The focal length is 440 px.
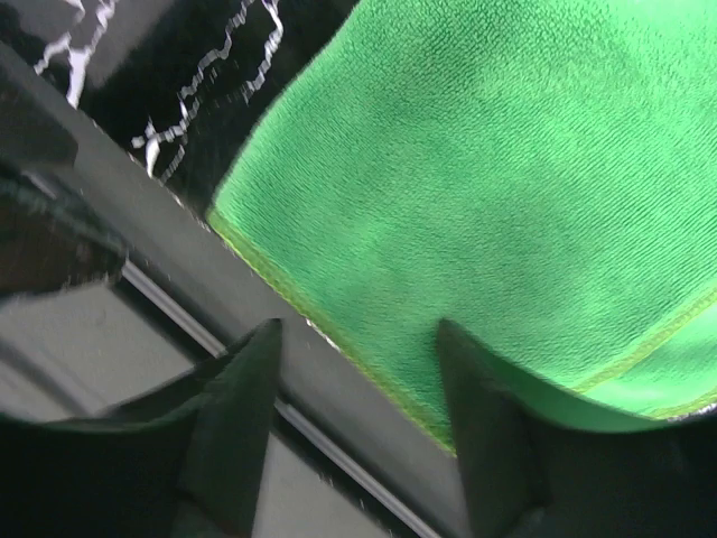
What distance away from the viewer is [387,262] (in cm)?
14.0

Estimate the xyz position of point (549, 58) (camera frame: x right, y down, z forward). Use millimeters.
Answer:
(52, -60, 121)

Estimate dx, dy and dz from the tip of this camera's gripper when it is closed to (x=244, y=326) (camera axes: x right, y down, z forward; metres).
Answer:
(-0.042, 0.000, 0.014)

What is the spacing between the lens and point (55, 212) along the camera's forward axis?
9.5 cm

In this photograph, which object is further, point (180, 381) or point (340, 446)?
point (340, 446)

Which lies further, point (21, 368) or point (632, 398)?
point (21, 368)

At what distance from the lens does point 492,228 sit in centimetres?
13.5

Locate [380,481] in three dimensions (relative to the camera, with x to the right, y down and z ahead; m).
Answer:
(0.007, 0.082, 0.173)

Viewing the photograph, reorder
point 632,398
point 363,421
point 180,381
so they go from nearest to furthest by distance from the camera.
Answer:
point 180,381 < point 632,398 < point 363,421

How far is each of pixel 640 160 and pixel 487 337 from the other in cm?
6.9

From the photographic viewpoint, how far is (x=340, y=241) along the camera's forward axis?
139mm

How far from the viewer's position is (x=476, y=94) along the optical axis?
0.406ft

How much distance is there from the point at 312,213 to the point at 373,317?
1.52 inches

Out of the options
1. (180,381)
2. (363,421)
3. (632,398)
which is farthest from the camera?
(363,421)

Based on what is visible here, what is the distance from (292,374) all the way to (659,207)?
0.437 ft

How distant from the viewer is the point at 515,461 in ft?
0.24

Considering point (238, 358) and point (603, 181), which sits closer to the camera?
point (238, 358)

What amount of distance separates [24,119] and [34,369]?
0.318 feet

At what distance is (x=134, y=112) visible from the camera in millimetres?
147

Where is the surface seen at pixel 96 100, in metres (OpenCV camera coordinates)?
(-0.091, -0.059, 0.148)

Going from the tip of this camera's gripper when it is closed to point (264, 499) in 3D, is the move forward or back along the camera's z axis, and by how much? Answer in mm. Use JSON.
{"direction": "forward", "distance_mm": 26}

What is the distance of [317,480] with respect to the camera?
172 mm

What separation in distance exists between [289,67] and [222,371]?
97mm

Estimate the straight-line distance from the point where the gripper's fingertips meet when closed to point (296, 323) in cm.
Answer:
2.6

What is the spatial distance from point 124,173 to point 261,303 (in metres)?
0.07

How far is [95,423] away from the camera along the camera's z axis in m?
0.07

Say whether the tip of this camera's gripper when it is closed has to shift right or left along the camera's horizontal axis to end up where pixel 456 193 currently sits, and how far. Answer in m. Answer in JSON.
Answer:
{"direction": "right", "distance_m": 0.030}
